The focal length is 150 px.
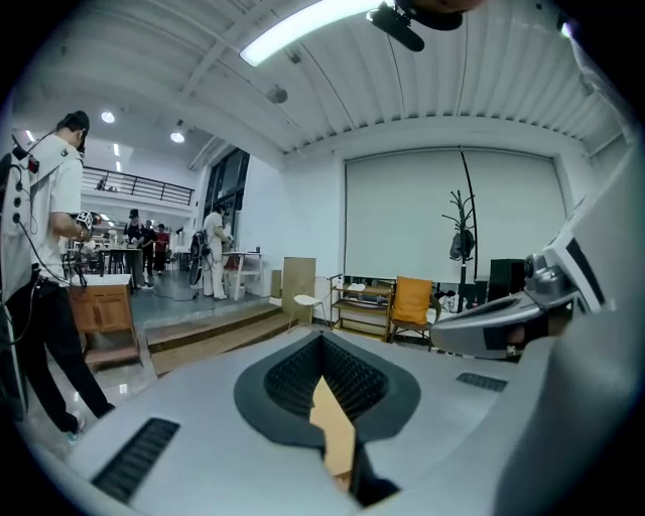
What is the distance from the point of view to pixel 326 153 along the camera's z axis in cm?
220.1

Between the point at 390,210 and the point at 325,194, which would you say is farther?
the point at 325,194

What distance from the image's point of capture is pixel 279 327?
5.996ft

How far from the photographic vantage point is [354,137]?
5.971 ft

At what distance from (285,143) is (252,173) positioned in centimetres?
134.6

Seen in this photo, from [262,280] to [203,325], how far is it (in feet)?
3.95

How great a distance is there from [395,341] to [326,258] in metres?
1.43

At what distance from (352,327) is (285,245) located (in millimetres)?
1641

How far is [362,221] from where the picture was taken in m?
2.12

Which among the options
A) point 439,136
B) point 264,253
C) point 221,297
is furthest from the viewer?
point 264,253

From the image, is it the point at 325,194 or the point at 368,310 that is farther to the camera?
the point at 325,194

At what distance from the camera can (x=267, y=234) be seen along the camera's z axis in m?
2.76

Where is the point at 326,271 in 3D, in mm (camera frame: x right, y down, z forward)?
(64, 196, 2151)

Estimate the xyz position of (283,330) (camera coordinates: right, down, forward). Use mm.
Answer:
(-499, 957, 1879)

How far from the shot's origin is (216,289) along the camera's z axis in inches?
82.06

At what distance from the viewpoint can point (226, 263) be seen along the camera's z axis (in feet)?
9.32

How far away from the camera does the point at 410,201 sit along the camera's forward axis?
178.6cm
